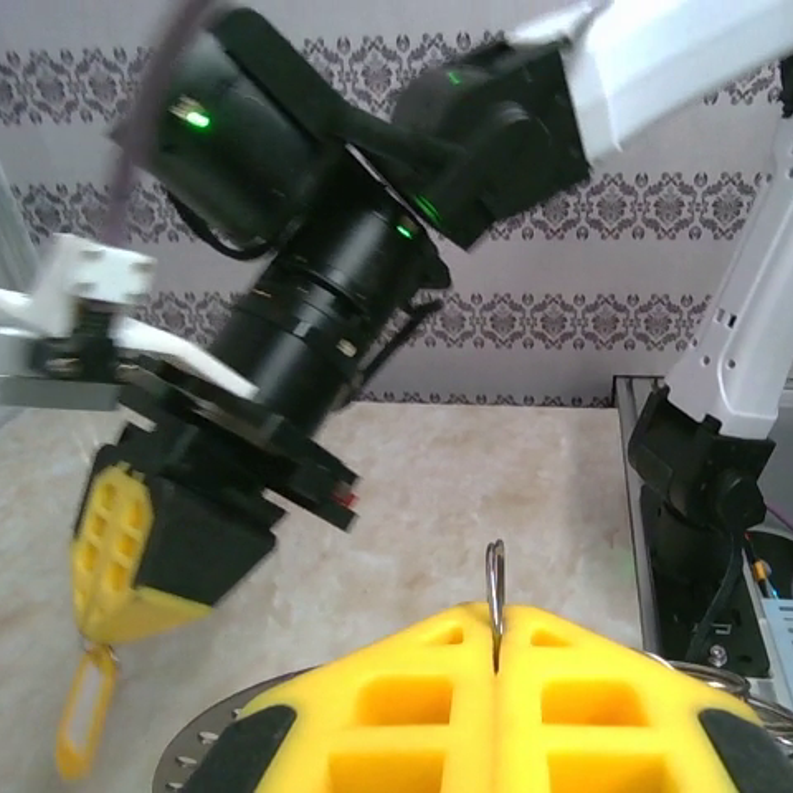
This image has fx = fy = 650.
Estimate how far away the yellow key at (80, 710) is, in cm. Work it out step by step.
True size ≈ 1.5 cm
Endpoints: (65, 706), (105, 718)
Size in the image = √((105 − 65)² + (718 − 706)²) = 42 px
Depth = focal length × true size ÷ size in the image = 650 × 1.5 ÷ 42 = 23.2 cm
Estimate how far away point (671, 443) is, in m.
0.433
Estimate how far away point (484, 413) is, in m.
0.726
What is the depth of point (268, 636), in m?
0.472
